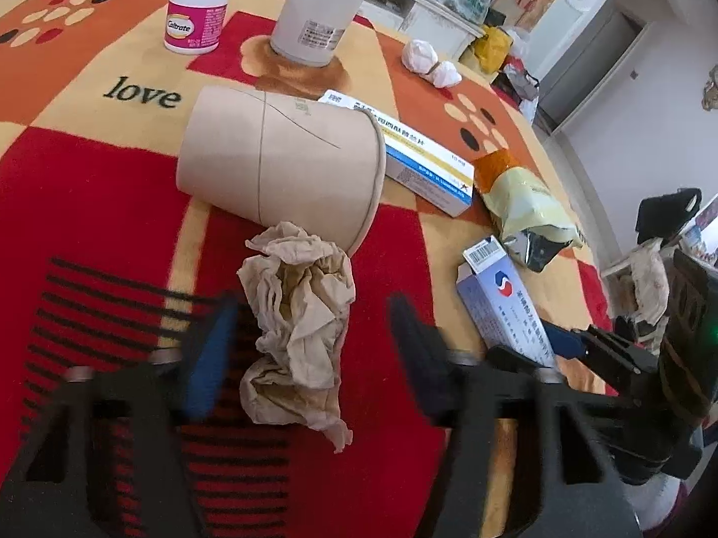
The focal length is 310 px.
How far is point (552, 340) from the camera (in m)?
0.156
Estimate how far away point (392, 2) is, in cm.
139.8
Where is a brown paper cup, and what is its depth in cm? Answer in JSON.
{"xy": [272, 159], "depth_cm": 12.3}
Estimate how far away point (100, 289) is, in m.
0.108
